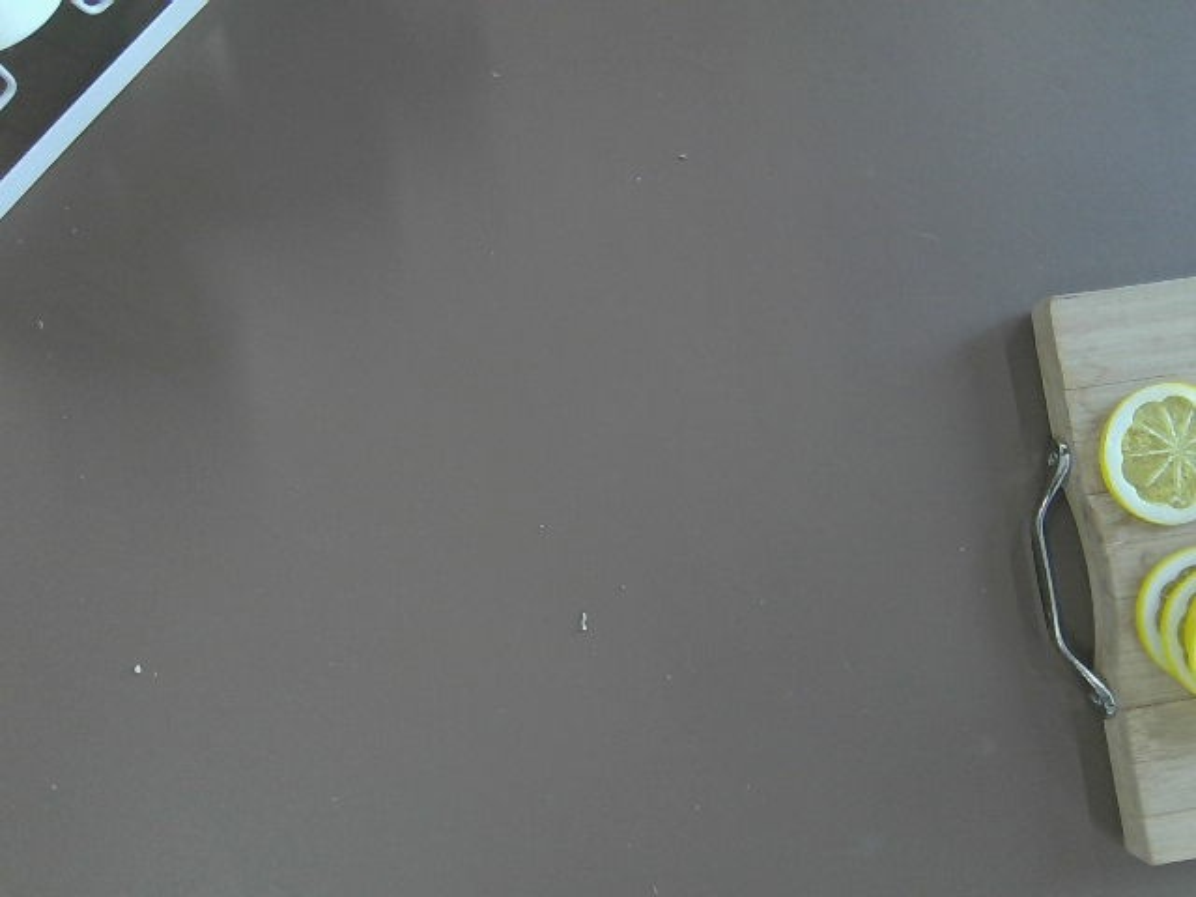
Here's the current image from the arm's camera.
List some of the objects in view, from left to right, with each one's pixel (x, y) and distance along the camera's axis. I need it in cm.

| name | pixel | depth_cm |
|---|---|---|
| wooden cutting board | [1094, 348] | 36.5 |
| yellow lemon slice | [1148, 443] | 35.8 |
| yellow lemon slice | [1161, 582] | 35.4 |

